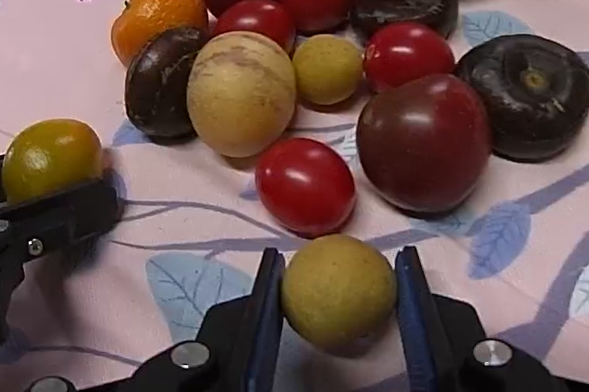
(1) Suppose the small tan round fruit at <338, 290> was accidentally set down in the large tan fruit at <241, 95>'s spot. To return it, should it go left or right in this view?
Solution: Right
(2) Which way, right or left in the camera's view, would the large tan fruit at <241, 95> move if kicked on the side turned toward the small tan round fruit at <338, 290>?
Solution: Left
